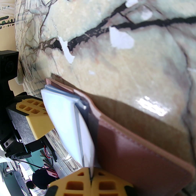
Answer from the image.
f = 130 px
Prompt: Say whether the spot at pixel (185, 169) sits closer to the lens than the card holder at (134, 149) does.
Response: Yes.

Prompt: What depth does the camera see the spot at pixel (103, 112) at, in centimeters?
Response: I'd estimate 8 cm.

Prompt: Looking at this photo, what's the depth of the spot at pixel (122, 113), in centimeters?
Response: Around 7 cm.

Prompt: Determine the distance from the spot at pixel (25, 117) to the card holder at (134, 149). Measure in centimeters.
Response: The distance is about 13 cm.

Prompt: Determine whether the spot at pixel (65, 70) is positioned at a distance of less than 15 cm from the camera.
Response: Yes.

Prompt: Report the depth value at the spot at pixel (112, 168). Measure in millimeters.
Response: About 75 mm.

